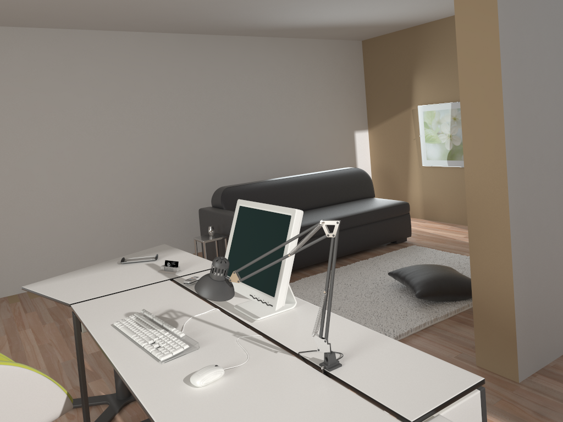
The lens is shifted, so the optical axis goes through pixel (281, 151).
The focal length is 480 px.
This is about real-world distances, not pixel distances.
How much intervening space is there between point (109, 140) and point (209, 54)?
1607 mm

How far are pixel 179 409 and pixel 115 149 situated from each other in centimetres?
433

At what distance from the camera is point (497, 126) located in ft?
8.20

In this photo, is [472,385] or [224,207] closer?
[472,385]

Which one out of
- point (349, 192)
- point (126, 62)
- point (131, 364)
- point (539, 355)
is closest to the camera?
point (131, 364)

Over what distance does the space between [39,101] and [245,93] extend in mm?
2389

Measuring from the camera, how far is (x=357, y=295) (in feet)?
12.8

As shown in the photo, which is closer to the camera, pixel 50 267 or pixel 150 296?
pixel 150 296

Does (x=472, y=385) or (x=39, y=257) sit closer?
(x=472, y=385)

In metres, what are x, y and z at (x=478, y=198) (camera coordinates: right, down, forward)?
(1.07, 0.26, 2.63)

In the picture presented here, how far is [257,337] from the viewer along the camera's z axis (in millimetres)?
1741

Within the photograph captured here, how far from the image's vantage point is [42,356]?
332 centimetres

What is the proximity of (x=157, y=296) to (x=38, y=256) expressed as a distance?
3.24 meters

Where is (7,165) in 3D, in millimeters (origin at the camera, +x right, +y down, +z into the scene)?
(-2679, 136, 4730)

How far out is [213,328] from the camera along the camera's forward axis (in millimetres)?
1850

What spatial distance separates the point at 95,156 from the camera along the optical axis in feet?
17.0

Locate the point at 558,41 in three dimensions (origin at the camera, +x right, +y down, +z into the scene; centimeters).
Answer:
(158, -63, 276)

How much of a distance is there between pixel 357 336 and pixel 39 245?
13.8 feet

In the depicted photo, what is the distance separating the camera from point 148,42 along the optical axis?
551 cm

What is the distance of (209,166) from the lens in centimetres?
592

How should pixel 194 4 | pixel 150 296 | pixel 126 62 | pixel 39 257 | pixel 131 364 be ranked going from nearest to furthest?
1. pixel 131 364
2. pixel 150 296
3. pixel 194 4
4. pixel 39 257
5. pixel 126 62

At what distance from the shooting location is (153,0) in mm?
4242

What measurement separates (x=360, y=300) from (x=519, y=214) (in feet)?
5.31
